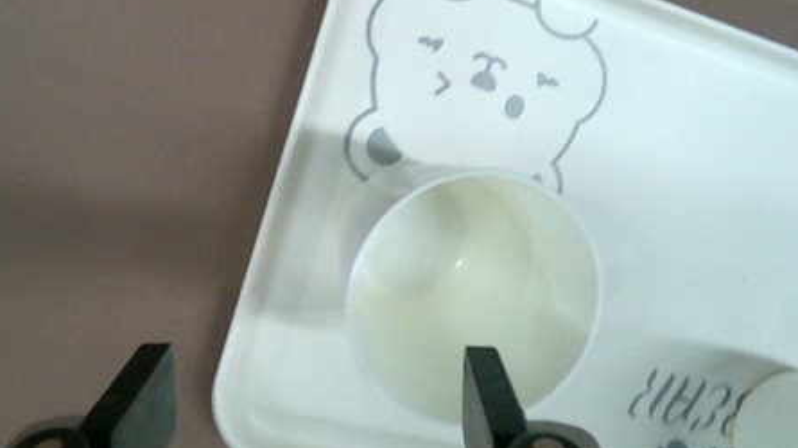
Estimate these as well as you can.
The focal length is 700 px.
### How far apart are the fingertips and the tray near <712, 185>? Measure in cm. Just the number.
21.1

